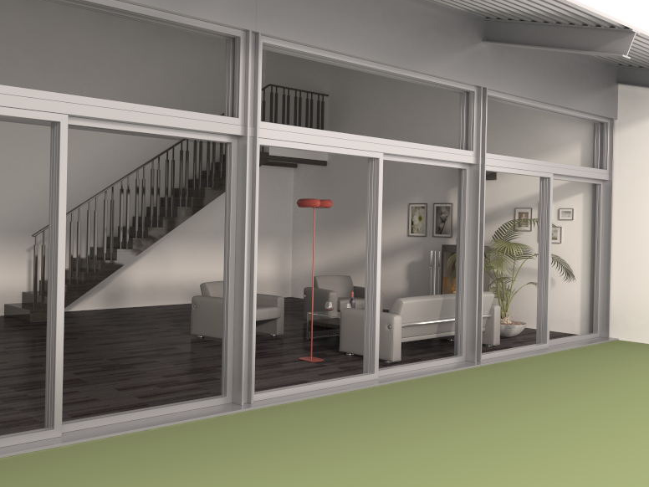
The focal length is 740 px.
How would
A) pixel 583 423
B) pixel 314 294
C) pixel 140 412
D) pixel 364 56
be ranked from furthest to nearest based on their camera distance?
1. pixel 314 294
2. pixel 364 56
3. pixel 583 423
4. pixel 140 412

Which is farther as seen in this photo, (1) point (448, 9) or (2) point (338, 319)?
(2) point (338, 319)

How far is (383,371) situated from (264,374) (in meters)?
1.18

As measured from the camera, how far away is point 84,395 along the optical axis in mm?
6306

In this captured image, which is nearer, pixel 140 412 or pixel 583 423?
pixel 140 412

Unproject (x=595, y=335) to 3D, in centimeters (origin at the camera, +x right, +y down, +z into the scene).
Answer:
(378, 127, 1053)

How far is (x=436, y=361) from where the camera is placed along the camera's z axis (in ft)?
26.3

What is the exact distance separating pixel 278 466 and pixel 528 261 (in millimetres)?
7772

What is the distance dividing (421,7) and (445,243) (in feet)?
19.0

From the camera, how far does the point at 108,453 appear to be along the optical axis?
15.6ft

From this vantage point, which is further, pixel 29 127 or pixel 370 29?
pixel 29 127

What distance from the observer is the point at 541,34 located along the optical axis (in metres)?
7.77

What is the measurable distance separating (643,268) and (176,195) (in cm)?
775

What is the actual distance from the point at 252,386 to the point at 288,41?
9.60 feet

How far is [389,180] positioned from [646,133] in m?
4.59

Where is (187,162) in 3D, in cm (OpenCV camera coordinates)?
(-231, -136, 1242)

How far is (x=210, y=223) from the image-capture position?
14.0 meters

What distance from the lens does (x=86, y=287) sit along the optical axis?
11217mm

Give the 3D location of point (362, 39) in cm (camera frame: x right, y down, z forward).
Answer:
(35, -190, 688)

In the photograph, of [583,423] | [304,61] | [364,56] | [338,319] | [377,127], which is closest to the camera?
[583,423]

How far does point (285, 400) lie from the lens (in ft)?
20.6

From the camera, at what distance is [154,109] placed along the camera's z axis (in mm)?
5427

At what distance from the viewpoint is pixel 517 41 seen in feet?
26.2
